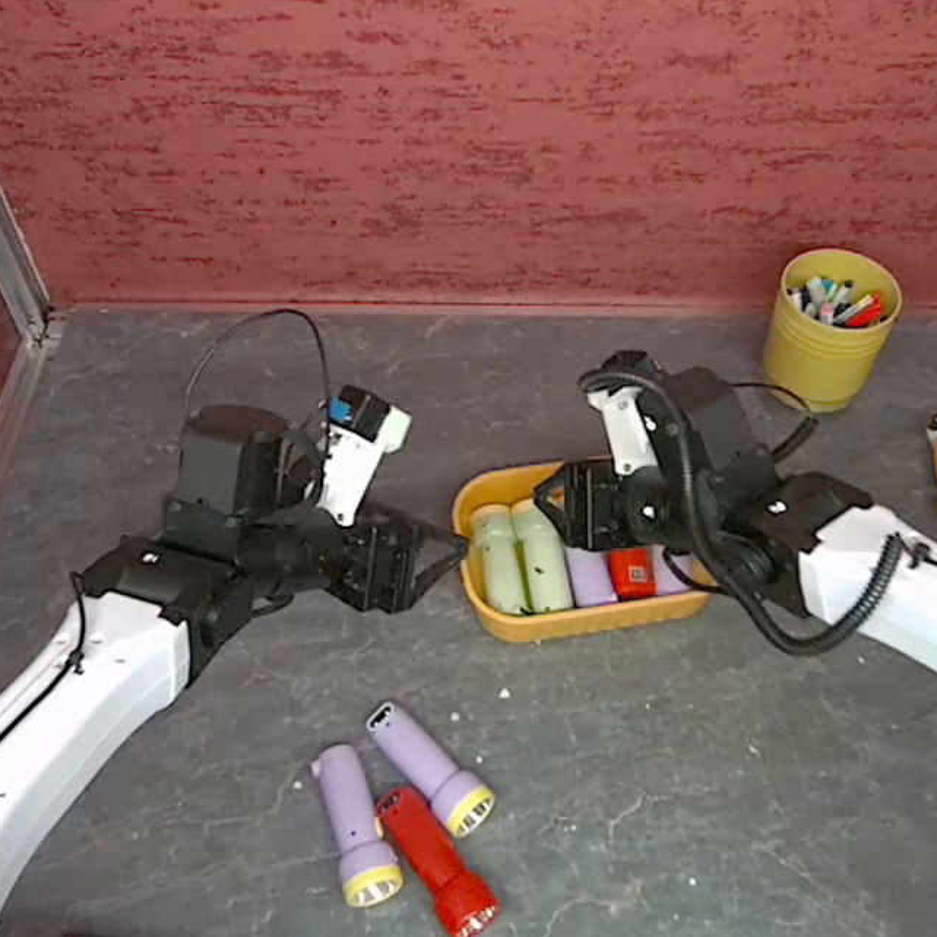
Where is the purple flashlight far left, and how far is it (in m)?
(370, 870), 0.807 m
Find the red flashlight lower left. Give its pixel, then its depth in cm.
(467, 901), 80.1 cm
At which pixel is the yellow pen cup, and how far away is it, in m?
(829, 332), 1.036 m
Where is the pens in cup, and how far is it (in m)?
(836, 304), 1.102 m
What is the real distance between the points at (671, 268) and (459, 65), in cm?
36.0
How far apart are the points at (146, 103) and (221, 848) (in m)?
0.70
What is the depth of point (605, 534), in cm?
77.9
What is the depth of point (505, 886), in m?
0.83
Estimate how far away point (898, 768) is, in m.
0.91
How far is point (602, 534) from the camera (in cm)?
77.7
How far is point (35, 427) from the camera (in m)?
1.14
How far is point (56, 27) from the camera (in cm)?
98.5
